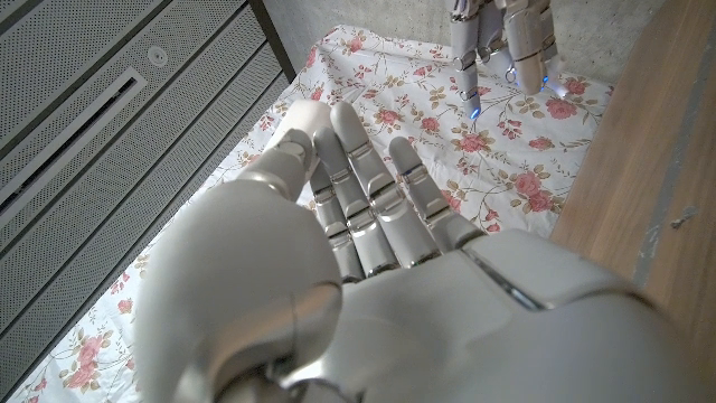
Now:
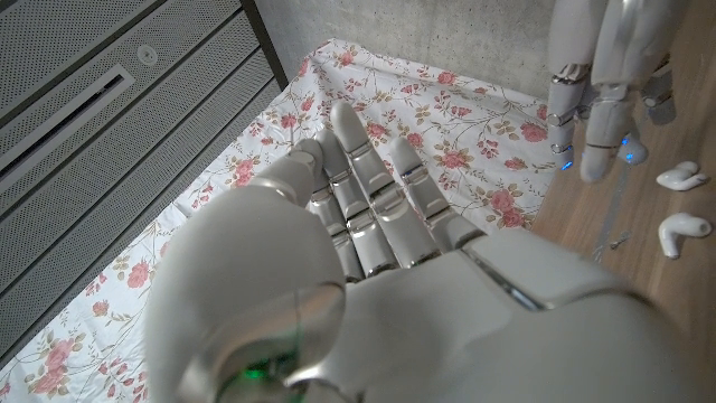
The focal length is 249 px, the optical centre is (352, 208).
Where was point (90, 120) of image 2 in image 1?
[107, 124]
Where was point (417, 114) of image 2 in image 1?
[432, 97]
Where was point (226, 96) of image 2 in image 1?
[236, 93]
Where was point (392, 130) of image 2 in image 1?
[405, 115]
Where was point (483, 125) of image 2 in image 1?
[504, 104]
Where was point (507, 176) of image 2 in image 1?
[532, 157]
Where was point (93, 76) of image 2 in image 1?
[108, 81]
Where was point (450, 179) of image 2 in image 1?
[469, 164]
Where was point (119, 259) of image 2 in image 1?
[140, 258]
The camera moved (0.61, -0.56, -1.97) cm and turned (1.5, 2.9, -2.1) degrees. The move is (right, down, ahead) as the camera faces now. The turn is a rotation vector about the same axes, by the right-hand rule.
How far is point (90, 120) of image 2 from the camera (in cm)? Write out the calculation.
Match in image 1: (107, 124)
Lens distortion: small, but non-square pixels can throw off triangulation
Depth ≈ 104.1 cm
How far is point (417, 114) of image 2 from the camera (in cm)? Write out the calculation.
Match in image 1: (432, 97)
Lens distortion: small, but non-square pixels can throw off triangulation
Depth ≈ 78.1 cm
